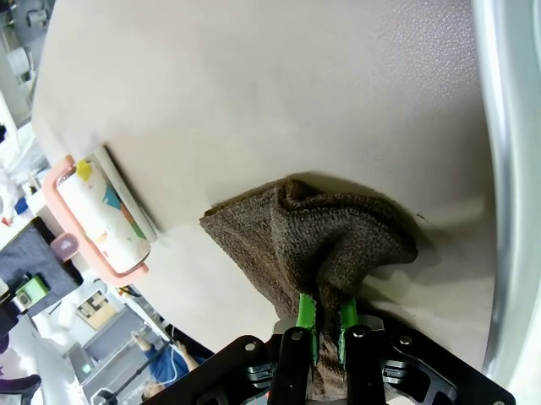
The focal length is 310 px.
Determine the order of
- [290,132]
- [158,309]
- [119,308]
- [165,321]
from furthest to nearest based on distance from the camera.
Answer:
1. [119,308]
2. [165,321]
3. [158,309]
4. [290,132]

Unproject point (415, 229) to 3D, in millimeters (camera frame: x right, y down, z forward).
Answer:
(55, 7, 104)

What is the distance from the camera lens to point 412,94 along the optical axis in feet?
0.252

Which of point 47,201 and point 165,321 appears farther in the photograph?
point 165,321

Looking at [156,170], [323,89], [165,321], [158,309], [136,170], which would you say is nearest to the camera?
[323,89]

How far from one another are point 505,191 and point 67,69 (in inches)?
12.35

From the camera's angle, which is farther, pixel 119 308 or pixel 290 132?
pixel 119 308

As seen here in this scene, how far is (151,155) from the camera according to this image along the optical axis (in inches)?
7.98

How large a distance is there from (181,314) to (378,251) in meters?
0.480

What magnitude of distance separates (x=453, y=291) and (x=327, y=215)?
0.062m

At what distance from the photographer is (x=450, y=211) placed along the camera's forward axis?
0.090m

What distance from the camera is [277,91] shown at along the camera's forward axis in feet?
0.350

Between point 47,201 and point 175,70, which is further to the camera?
point 47,201

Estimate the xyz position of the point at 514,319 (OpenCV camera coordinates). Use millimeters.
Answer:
(97, 42, 87)

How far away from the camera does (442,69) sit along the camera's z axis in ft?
0.218

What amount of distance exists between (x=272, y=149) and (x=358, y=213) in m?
0.045

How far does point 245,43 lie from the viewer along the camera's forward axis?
101 mm

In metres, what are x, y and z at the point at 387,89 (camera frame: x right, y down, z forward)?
(0.036, -0.036, 0.081)

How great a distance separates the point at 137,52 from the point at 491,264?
0.627 ft

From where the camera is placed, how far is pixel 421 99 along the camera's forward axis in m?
0.076

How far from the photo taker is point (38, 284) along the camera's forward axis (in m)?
0.233

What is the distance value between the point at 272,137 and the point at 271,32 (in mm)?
43

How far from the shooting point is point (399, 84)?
3.06 inches
